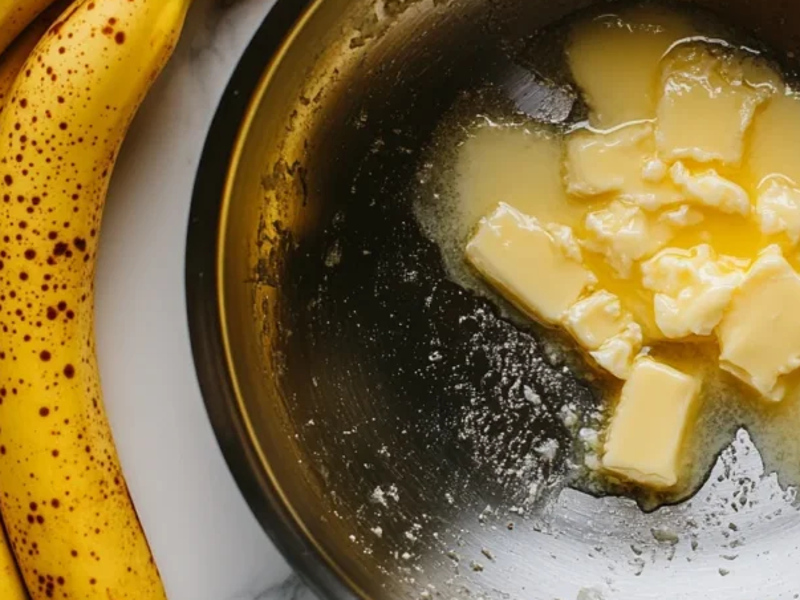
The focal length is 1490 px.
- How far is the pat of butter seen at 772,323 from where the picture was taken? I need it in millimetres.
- Looks like 389 mm.
